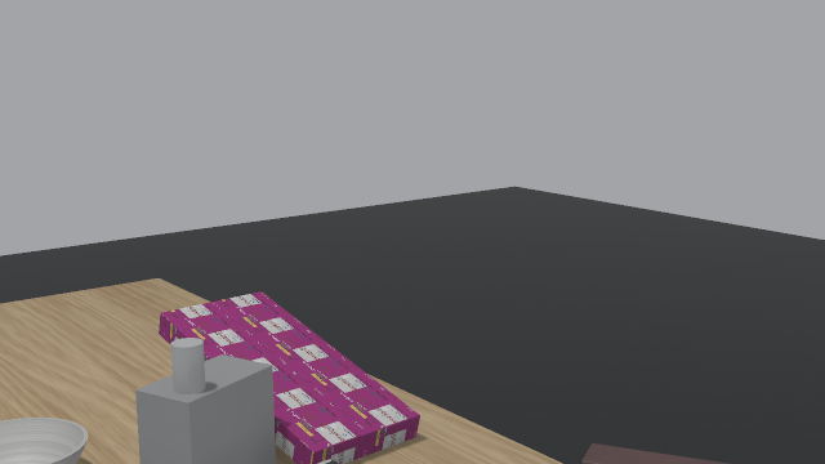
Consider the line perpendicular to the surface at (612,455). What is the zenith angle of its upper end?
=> 0 degrees.
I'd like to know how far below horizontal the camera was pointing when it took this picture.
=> 11 degrees.
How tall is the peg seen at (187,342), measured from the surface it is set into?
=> 33 mm.
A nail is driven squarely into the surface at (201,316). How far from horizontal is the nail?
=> 75 degrees.
